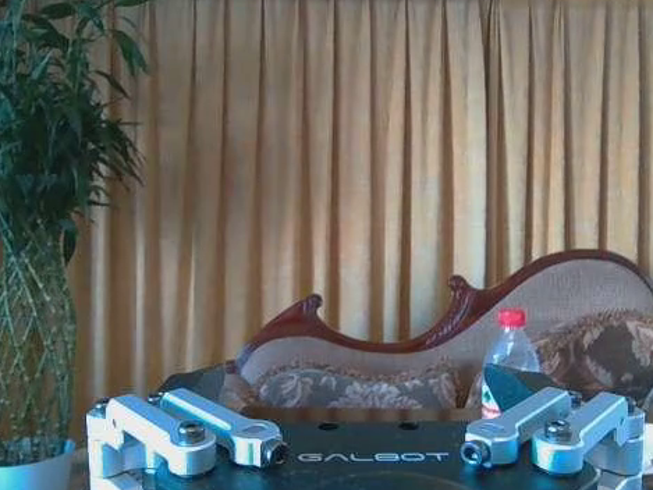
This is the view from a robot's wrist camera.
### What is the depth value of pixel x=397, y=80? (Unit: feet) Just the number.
8.8

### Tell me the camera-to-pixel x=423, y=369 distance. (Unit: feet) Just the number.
6.4

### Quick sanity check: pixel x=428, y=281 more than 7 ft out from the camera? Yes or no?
yes

